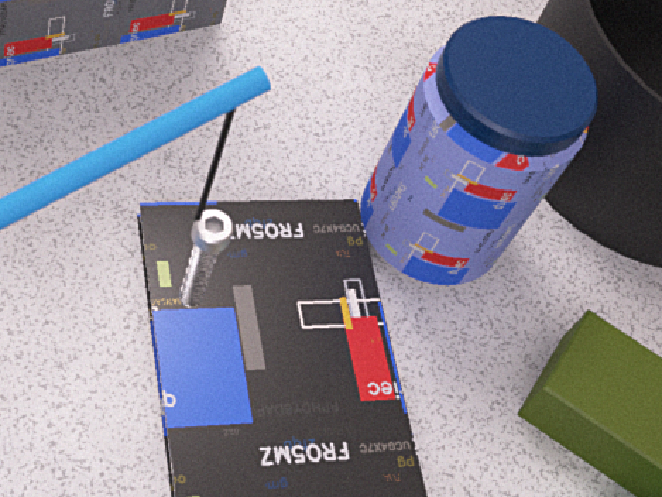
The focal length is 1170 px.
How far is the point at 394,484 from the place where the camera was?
22.39 inches

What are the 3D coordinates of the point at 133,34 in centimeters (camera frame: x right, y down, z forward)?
(-11.6, -12.6, 68.1)

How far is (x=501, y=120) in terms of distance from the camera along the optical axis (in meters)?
0.543

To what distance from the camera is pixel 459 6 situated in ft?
2.541

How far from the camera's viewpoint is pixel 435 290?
650 mm

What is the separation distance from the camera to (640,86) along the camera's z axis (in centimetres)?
60.9

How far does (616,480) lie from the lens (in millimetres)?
613

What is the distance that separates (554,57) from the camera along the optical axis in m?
0.574

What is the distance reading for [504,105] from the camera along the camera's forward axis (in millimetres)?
549

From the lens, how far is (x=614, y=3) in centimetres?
78.1
